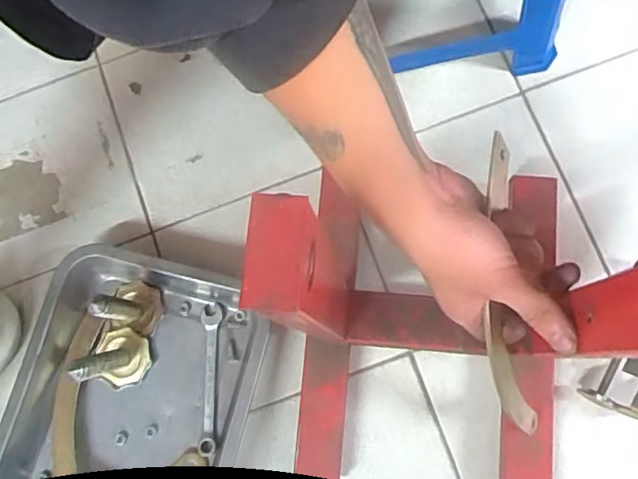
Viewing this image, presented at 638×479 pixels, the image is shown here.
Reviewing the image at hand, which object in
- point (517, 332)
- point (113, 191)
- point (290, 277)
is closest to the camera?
point (290, 277)

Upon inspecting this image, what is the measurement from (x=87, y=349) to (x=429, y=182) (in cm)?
41.7

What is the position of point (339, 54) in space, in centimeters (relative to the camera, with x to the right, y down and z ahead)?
(0.9, -8.5, 27.5)

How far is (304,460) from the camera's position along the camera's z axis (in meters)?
0.529

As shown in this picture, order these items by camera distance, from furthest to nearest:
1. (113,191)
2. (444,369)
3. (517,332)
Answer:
(113,191)
(444,369)
(517,332)

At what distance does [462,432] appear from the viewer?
1.815 ft

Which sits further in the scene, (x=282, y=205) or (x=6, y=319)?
(x=6, y=319)

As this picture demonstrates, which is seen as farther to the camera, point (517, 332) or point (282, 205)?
point (517, 332)

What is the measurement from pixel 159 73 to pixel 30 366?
0.327m

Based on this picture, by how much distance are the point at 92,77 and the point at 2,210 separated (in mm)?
173

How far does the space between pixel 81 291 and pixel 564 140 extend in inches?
19.86

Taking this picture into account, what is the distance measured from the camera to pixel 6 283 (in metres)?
0.627

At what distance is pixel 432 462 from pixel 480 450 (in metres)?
0.045

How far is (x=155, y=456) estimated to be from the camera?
578 mm

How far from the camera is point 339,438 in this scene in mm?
537

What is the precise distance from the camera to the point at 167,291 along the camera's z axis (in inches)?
23.76

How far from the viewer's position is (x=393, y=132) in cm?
30.8

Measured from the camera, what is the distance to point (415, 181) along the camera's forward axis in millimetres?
330

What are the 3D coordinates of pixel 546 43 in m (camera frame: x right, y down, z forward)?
(0.221, -0.190, 0.580)

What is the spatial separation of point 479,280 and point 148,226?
0.388 m

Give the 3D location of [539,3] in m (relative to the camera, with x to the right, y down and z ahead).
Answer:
(0.190, -0.203, 0.513)

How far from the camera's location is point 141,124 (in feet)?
2.103

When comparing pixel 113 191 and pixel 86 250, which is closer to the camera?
pixel 86 250
